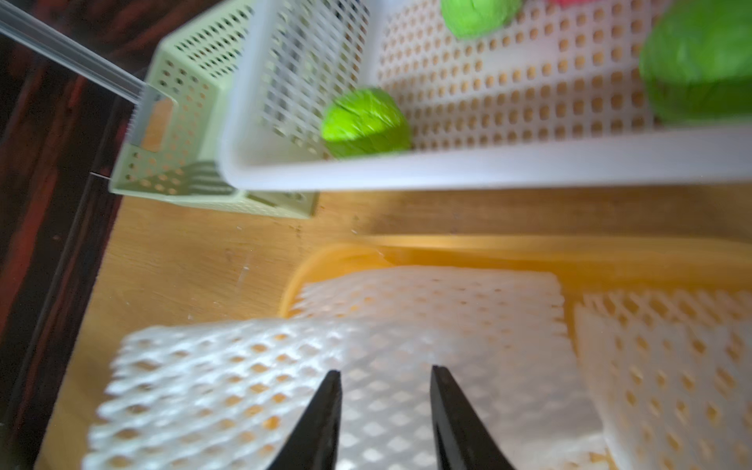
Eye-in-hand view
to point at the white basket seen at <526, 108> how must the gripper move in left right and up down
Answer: The in-plane displacement between the gripper axis and the white basket seen at <526, 108> amounts to 10.1 centimetres right and 7.8 centimetres up.
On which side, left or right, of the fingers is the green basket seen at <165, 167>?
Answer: The side of the gripper that the green basket seen at <165, 167> is on is the left.
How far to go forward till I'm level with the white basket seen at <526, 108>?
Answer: Along where the gripper points, the separation between its tips and the white basket seen at <526, 108> is 14.1 centimetres.
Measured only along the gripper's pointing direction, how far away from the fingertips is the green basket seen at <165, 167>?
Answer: Moving straight along its axis, the tool tip reaches the level of the green basket seen at <165, 167> after 31.1 centimetres.
